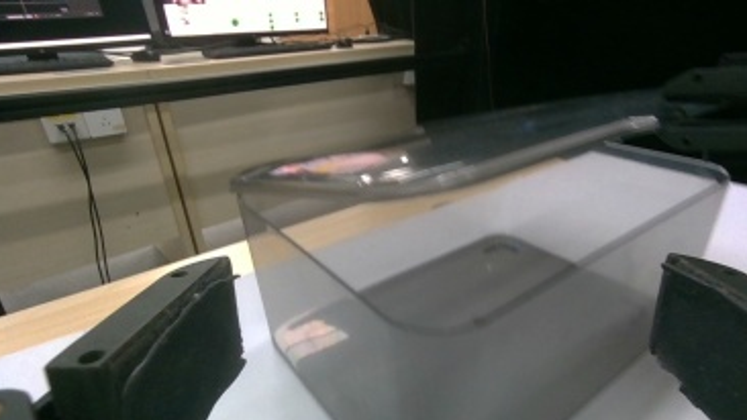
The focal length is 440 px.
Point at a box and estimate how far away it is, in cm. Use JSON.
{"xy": [462, 249], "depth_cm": 37.1}
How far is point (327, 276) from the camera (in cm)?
16.2
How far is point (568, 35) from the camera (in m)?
1.231
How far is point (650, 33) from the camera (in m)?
1.053
